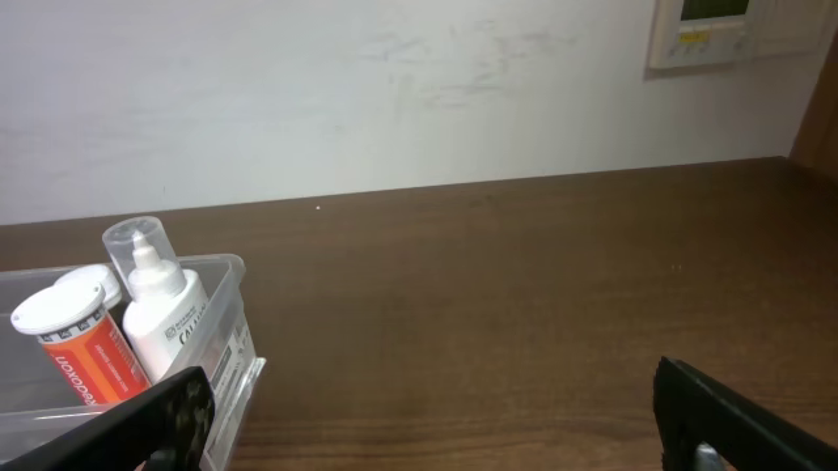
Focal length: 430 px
How far laterally do the gripper fingers have to travel to be aligned with the white bottle near 164,313? (in mm) Tell me briefly. Should be 146 millimetres to the left.
Question for the scene: gripper goes 140 millimetres ahead in its facing direction — is the white cap near 68,301 still beyond it? (Y/N) N
Does the container near 42,412 lie left or right of the jaws? Tell me briefly. The container near 42,412? left.
The white bottle near 164,313: still ahead of the fingertips after they advance 300 millimetres in the direction they face? (Y/N) N
Is the white cap near 68,301 right of the gripper or left of it? Answer in a sentence. I'm going with left.
Could you estimate how far the container near 42,412 is from the camera? (in mm) Tell me briefly. Around 197 millimetres.
